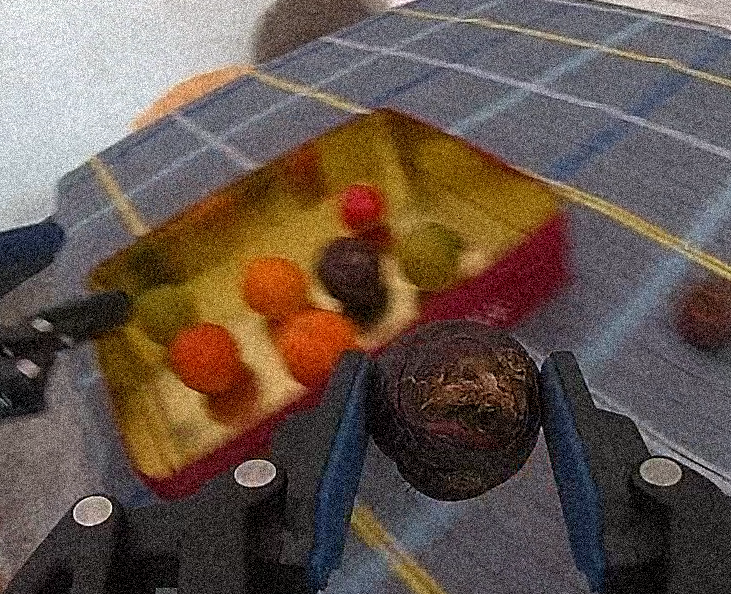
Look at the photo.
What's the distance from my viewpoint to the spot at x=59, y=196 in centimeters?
54.2 cm.

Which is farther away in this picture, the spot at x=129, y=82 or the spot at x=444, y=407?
The spot at x=129, y=82.

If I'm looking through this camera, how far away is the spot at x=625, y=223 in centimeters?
29.6 cm.

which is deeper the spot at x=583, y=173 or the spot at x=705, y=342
The spot at x=583, y=173.

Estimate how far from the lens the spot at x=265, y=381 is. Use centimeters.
29.1 cm.

